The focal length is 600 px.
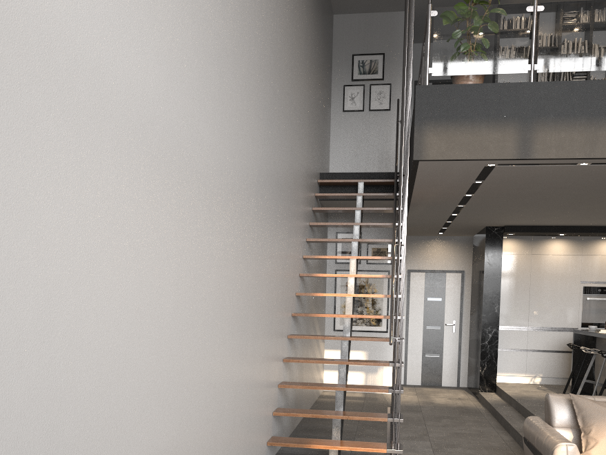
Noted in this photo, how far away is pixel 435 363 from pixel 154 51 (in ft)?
29.1

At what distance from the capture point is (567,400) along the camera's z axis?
4.35 meters

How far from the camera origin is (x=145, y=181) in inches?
103

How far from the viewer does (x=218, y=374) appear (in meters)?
3.61

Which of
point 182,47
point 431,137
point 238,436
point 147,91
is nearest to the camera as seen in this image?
point 147,91

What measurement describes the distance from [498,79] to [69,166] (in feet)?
28.3

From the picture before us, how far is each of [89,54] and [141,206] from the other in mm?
623

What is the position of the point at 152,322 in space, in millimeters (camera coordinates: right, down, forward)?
(-663, 410, 2613)

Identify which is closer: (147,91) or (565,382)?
(147,91)

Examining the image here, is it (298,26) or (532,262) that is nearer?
(298,26)

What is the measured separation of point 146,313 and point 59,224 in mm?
747

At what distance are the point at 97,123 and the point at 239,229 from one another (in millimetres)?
2027

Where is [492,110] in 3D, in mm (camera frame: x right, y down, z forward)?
(1525, -921, 5125)

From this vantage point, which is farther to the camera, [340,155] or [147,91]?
[340,155]

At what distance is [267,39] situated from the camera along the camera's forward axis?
515 cm

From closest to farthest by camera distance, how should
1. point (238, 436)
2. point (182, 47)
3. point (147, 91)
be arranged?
point (147, 91) → point (182, 47) → point (238, 436)

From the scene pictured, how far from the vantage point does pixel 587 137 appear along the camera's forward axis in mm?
4995

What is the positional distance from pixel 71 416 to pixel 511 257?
8.61 metres

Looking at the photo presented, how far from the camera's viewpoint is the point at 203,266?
3354 millimetres

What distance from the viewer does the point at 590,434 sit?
402cm

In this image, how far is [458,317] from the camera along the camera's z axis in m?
10.5

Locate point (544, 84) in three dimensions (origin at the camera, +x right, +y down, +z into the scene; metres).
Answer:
(1.91, -1.11, 5.09)

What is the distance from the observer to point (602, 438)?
3.96 meters
